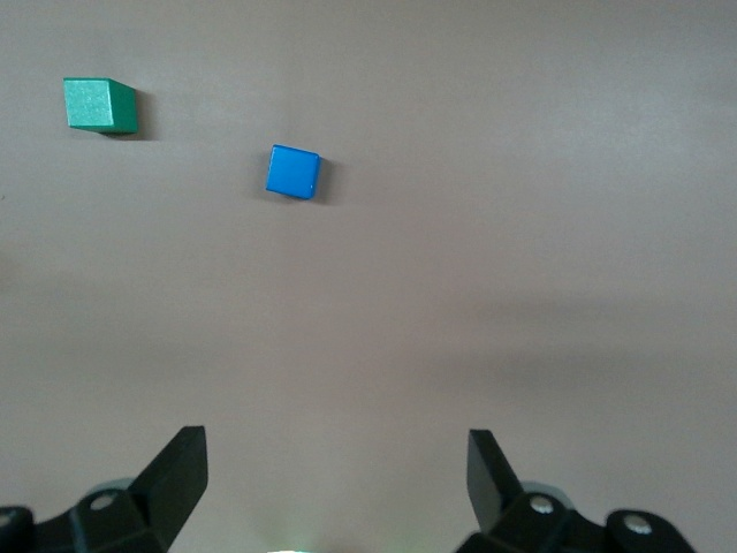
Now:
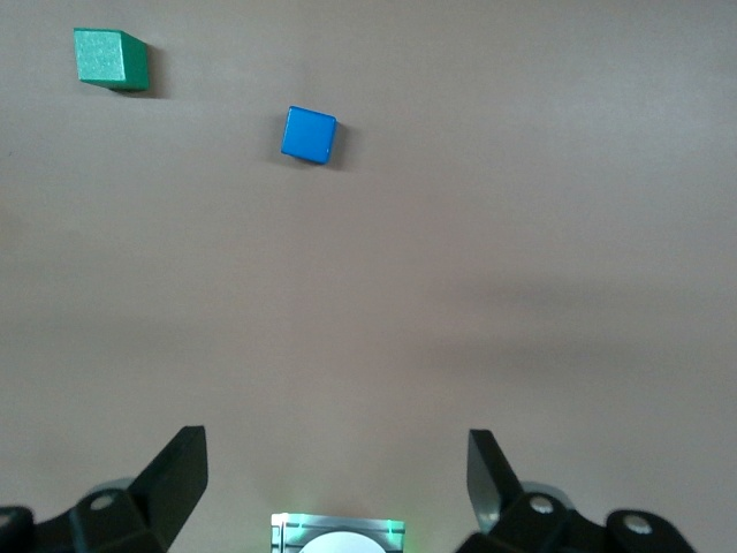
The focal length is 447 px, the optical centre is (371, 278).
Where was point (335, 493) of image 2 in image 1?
[331, 528]
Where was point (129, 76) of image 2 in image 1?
[117, 121]
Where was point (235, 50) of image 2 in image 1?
[220, 92]
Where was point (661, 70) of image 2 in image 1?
[637, 99]
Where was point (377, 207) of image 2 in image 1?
[363, 240]
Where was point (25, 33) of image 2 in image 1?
[19, 84]
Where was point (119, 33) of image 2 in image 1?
[107, 81]
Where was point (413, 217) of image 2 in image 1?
[400, 248]
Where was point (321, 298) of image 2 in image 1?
[311, 331]
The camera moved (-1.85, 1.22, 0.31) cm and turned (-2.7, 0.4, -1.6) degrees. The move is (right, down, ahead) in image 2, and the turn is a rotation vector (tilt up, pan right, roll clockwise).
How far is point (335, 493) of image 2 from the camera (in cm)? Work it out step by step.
Match in image 1: (331, 528)
Lens distortion: small
Corrected for the turn = (331, 528) rotated by (2.7, -0.4, 1.6) degrees = (322, 500)
Disparity in x = 322 − 335 = -13 px
Pixels from centre = 322 − 371 = -49 px
Depth = (focal length × move right − pixels from centre × move ahead) / disparity = (447 × (-1.85) − (-49) × 0.31) / (-13) = (-826.95 − (-15.19)) / (-13) = -811.76 / (-13) = 62.4 cm
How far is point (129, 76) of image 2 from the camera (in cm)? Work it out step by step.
Match in image 1: (117, 121)
Lens distortion: small
Corrected for the turn = (117, 121) rotated by (2.7, -0.4, 1.6) degrees = (113, 89)
Disparity in x = 113 − 129 = -16 px
Pixels from centre = 113 − 371 = -258 px
Depth = (focal length × move right − pixels from centre × move ahead) / disparity = (447 × (-1.85) − (-258) × 0.31) / (-16) = (-826.95 − (-79.98)) / (-16) = -746.97 / (-16) = 46.7 cm
